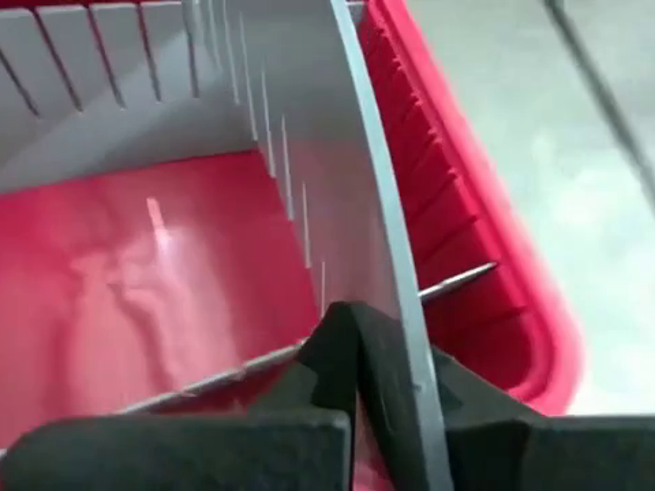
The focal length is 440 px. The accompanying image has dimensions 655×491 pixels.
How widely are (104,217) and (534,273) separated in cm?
34.4

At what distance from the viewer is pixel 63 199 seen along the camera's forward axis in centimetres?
38.3

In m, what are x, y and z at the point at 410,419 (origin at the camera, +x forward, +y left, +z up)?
(0.066, -0.012, -0.026)

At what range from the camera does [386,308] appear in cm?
7.3

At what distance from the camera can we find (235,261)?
39.2 centimetres

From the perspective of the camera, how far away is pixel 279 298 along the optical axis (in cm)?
39.0

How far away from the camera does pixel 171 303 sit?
373 mm

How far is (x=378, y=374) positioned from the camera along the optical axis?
0.271ft

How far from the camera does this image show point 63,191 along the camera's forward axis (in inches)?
15.09

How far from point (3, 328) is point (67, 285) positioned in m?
0.055

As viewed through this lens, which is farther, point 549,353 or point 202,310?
point 202,310

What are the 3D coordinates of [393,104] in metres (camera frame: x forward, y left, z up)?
(0.305, -0.045, 0.097)

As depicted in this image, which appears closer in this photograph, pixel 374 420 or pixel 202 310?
pixel 374 420

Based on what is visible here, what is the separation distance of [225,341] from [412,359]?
0.329m

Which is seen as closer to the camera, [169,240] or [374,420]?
[374,420]

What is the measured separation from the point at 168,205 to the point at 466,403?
0.379 meters

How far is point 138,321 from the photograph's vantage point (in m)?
0.364

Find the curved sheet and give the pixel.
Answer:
[374, 205]
